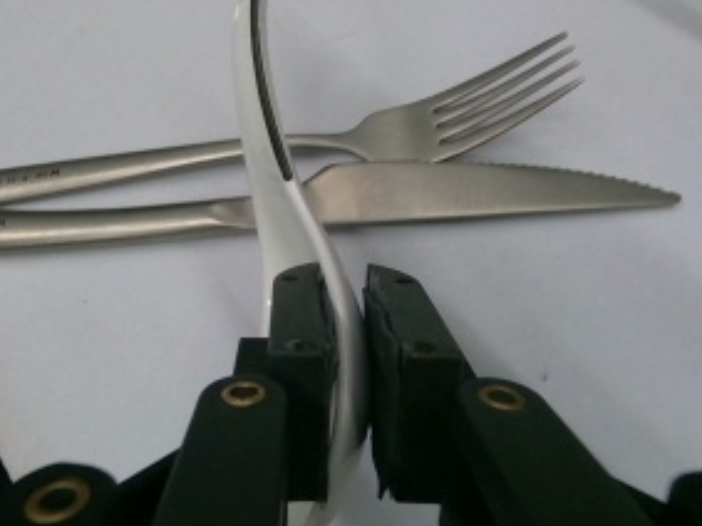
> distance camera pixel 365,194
roughly 0.160 m
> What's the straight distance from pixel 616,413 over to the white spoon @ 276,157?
roughly 0.100 m
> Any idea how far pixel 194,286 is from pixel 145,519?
roughly 0.097 m
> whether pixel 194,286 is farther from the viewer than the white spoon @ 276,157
yes
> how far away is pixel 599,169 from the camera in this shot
roughly 0.163 m
